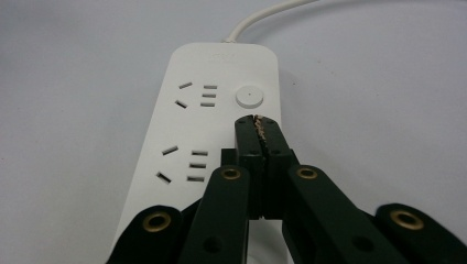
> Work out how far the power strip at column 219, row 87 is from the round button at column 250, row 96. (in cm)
About 1.9 cm
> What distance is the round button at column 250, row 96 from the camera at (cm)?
About 12.5 cm
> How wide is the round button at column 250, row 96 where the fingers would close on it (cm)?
About 1.3 cm
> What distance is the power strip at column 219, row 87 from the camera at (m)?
About 0.132 m
